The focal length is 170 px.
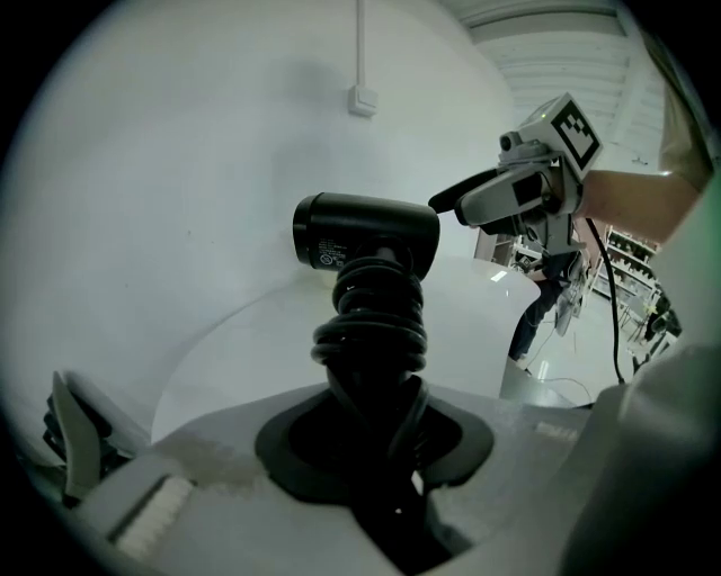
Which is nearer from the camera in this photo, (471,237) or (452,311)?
(452,311)

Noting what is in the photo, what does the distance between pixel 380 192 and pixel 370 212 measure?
55.1 cm

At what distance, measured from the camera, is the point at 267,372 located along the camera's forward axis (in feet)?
0.780

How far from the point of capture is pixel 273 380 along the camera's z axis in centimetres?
22.7

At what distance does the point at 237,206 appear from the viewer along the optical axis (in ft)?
1.167

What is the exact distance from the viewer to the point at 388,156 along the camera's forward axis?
51.9cm

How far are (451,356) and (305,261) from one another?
0.278 m

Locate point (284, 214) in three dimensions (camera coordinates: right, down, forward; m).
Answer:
(-0.231, -0.221, 0.436)

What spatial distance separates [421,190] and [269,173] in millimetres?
610

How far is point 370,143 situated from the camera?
46.3 cm

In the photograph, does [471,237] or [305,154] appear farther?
[471,237]

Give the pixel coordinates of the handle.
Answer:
[371, 326]

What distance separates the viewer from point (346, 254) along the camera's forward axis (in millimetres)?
124

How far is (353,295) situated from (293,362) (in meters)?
0.235

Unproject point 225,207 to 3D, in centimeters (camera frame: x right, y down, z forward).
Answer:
(-36.0, -21.7, 34.0)

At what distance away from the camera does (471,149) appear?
73.3 cm

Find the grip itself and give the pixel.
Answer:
[527,194]

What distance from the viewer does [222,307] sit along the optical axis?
1.426 ft

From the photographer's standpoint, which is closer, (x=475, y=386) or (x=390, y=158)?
(x=475, y=386)
